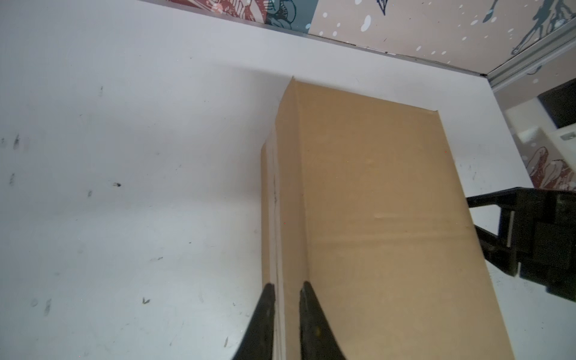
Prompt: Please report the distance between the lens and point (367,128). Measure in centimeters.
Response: 16.8 cm

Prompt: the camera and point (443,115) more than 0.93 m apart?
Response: no

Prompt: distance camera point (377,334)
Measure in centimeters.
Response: 12.2 cm

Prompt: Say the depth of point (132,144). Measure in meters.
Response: 0.234 m

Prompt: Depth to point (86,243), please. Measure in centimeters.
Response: 19.6 cm

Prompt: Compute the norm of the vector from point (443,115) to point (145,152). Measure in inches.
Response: 21.5 in

